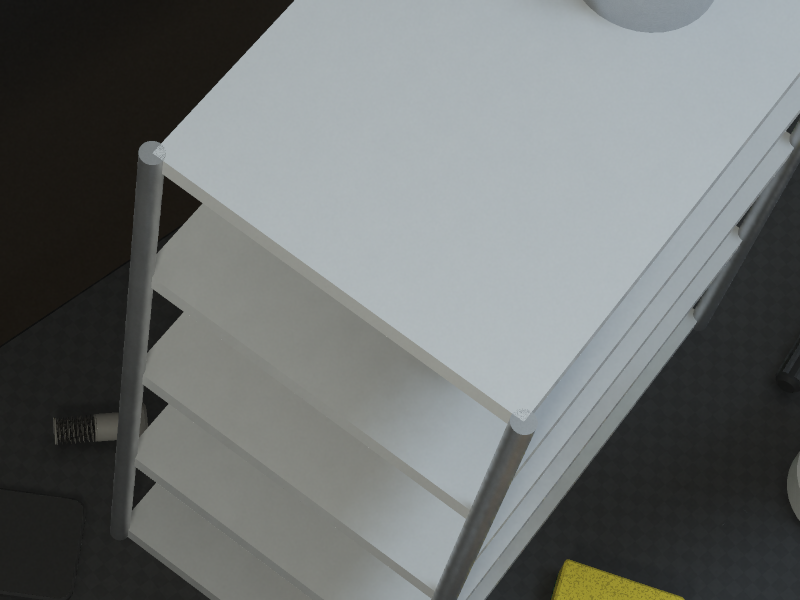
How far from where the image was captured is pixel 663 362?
1.857 meters

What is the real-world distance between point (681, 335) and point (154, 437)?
43.9 centimetres

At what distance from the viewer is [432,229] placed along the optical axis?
1.272 meters

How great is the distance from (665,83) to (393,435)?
9.39 inches

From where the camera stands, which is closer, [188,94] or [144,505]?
[144,505]

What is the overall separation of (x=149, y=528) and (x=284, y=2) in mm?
448

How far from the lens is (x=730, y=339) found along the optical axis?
188.8 cm

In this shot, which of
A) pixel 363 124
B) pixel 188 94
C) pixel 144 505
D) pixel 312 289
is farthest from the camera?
pixel 188 94

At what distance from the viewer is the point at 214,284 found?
4.566 ft

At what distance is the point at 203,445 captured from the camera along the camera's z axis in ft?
5.375

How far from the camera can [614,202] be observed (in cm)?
129.2

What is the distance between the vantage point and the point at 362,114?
1.295 m

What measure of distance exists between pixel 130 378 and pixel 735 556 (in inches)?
20.59

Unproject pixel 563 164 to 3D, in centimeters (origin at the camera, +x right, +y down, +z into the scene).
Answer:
(8.4, -7.0, 129.8)

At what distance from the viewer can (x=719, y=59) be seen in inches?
52.67

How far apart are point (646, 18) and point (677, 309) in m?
0.432

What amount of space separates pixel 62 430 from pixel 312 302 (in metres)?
0.425

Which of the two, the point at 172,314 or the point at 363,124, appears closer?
the point at 363,124

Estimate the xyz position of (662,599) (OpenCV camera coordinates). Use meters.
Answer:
(0.183, 0.208, 1.759)

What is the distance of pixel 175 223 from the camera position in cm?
216.9

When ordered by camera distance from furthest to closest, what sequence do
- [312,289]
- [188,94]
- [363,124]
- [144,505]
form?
[188,94]
[144,505]
[312,289]
[363,124]

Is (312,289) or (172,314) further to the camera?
(172,314)

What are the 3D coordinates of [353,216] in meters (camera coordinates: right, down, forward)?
(-0.023, -0.042, 1.269)
